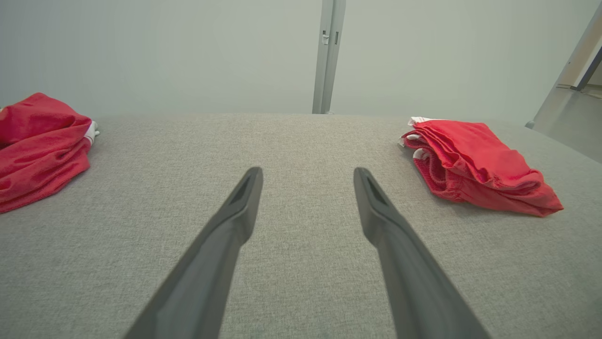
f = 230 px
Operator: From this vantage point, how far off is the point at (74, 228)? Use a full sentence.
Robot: The camera sees the point at (74, 228) at a depth of 20.9 cm.
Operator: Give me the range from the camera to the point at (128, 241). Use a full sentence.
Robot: In camera coordinates, the point at (128, 241) has a depth of 20.3 cm.
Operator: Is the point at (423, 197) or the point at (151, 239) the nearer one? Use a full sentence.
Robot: Of the two, the point at (423, 197) and the point at (151, 239), the one nearest the camera is the point at (151, 239).
